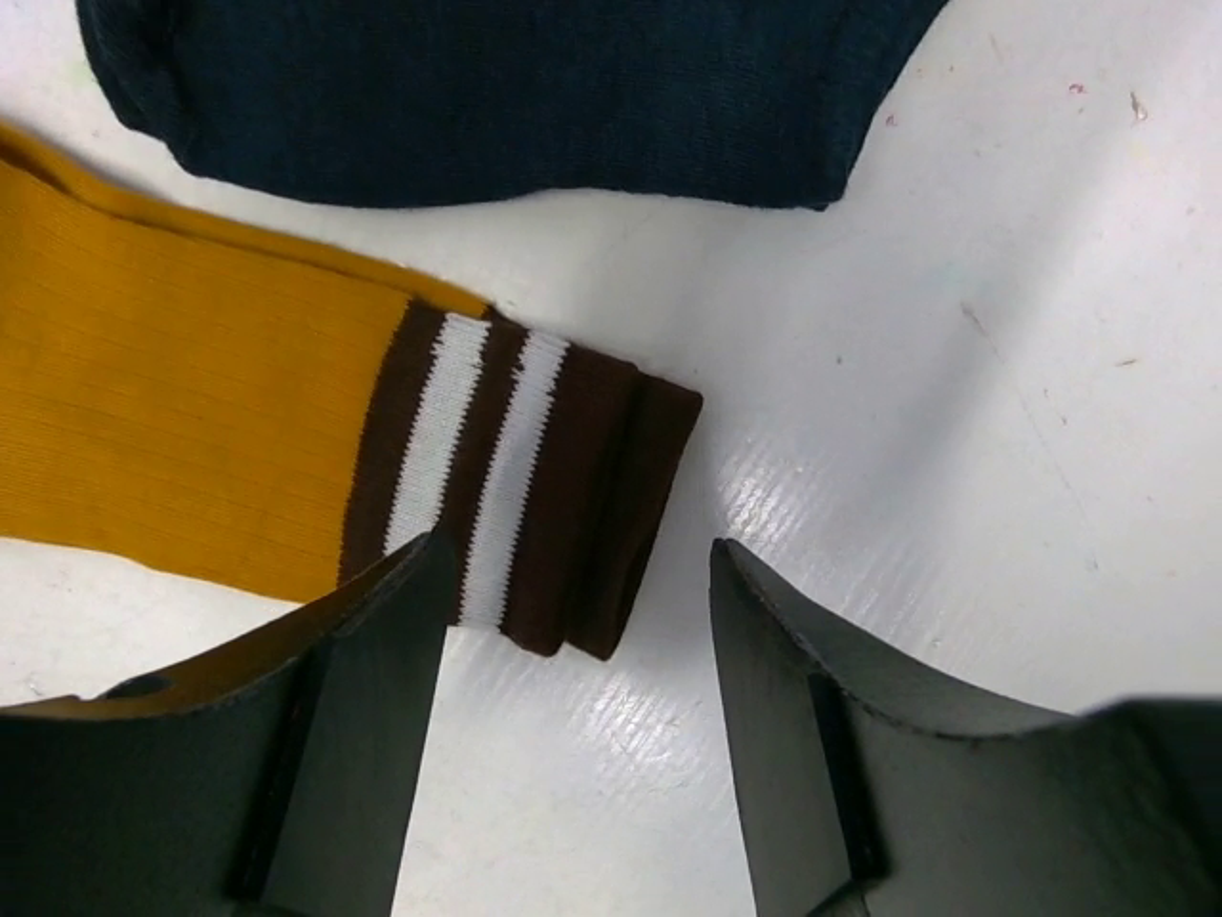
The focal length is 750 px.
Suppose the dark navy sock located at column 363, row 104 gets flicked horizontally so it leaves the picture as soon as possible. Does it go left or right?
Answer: left
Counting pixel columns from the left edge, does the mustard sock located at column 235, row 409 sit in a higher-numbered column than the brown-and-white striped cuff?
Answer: no
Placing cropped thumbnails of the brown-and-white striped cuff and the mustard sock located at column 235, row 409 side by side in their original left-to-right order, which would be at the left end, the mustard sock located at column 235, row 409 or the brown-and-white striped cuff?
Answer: the mustard sock
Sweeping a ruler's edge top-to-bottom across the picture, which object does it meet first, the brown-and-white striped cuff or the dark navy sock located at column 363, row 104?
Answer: the dark navy sock
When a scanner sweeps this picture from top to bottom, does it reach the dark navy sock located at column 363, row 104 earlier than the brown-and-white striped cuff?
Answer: yes
